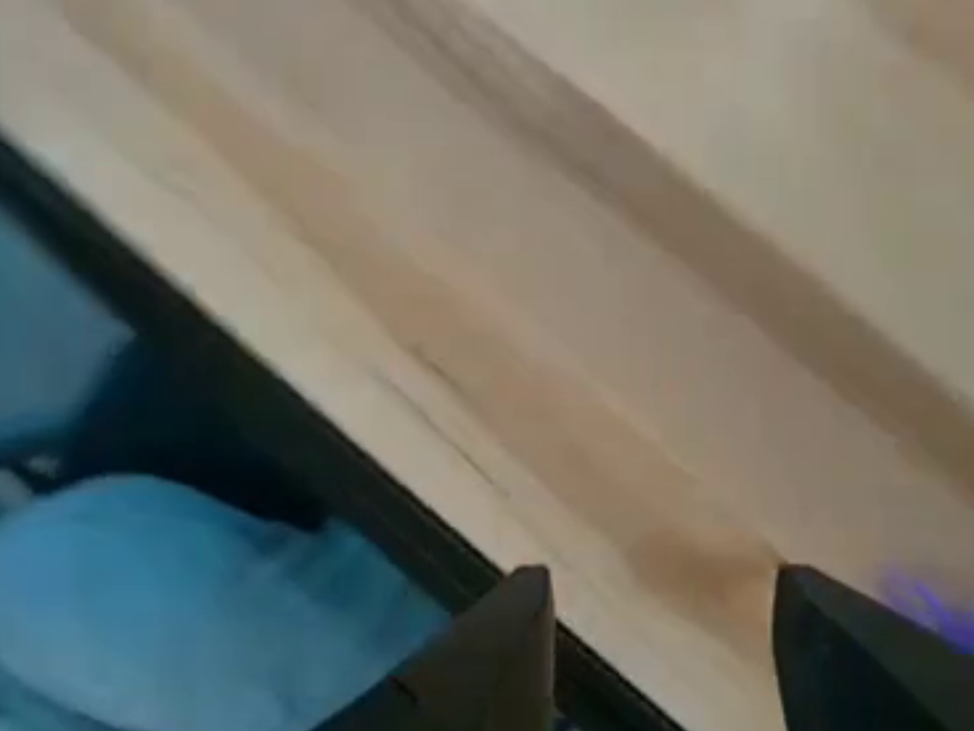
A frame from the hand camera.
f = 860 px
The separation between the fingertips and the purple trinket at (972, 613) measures 7.2 cm.
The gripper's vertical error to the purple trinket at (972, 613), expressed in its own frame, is 2.4 cm down.
